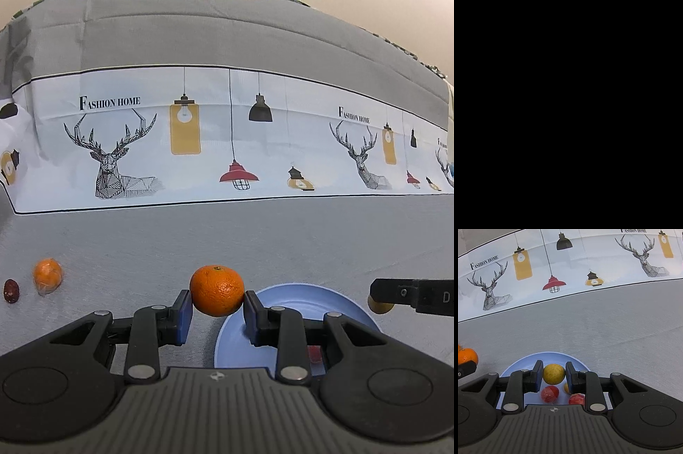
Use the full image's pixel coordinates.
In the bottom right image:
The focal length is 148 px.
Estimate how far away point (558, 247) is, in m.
0.464
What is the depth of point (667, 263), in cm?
42.3
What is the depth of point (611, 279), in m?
0.448
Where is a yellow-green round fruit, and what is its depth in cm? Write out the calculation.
Location: (554, 374)
Edges: (554, 363), (554, 385)
Apparent size = 385 − 363 = 22 px
True size ≈ 1.9 cm
Depth = focal length × true size / apparent size = 148 × 1.9 / 22 = 12.8 cm
